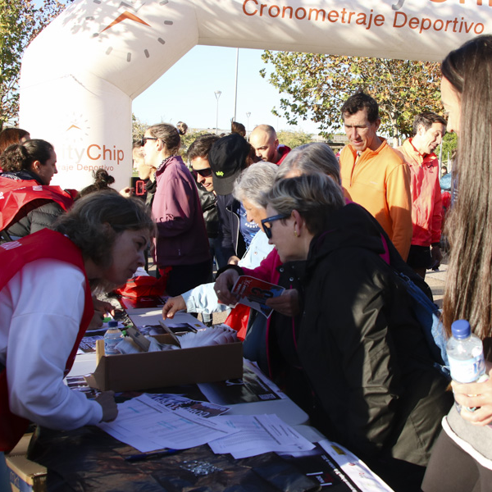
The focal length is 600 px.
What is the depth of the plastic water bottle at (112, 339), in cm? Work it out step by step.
Edges: (112, 320), (114, 354)
Actual size across the line of sight ~ 15.7 cm
Size in the image = sqrt((114 - 112)**2 + (354 - 320)**2) = 34 px
Distance from the camera = focal length * actual size / size in the image = 600 * 15.7 / 34 = 277.1 cm
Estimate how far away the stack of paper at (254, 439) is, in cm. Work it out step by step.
Edges: (208, 444), (311, 442)
Actual size across the line of sight ~ 32.6 cm
Size in the image = sqrt((311 - 208)**2 + (444 - 442)**2) = 103 px
Distance from the camera = focal length * actual size / size in the image = 600 * 32.6 / 103 = 189.9 cm
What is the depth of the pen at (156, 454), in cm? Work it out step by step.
Edges: (125, 459), (180, 449)
Actual size across the line of sight ~ 16.8 cm
Size in the image = sqrt((180 - 125)**2 + (459 - 449)**2) = 56 px
Distance from the camera = focal length * actual size / size in the image = 600 * 16.8 / 56 = 180.0 cm
